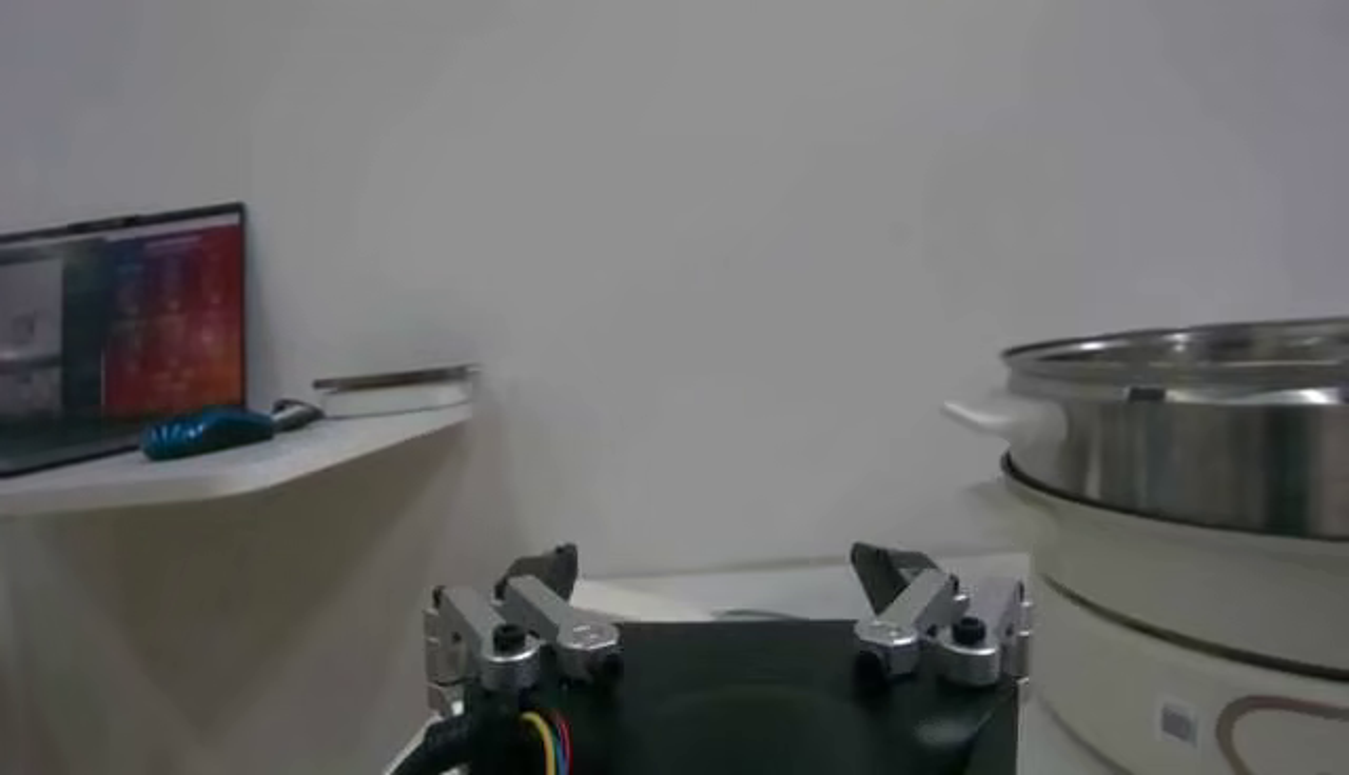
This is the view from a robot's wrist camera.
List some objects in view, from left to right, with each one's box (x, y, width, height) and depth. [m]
1. laptop: [0, 204, 247, 272]; 0.718 m
2. stainless steel steamer pot: [946, 318, 403, 223]; 0.280 m
3. white electric cooker: [946, 320, 403, 455]; 0.297 m

